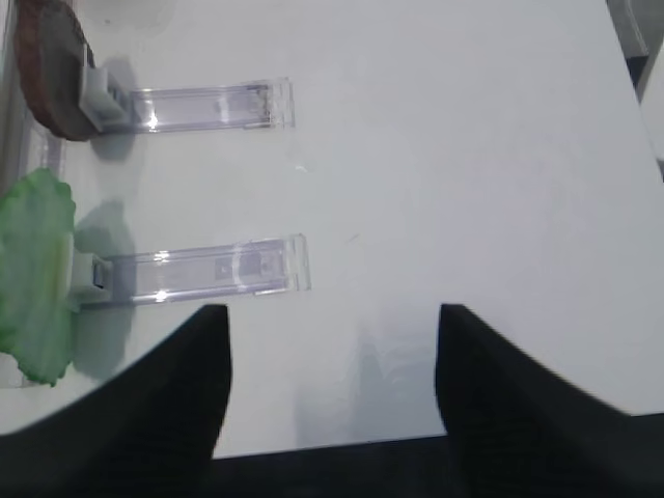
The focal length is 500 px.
**Give me the side offset to the leaf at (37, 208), measured from the fingertips. I need it in cm.**
That's 15.7 cm left.

**What's the approach-axis offset to the leaf from the fingertips, in cm?**
Around 15.4 cm forward.

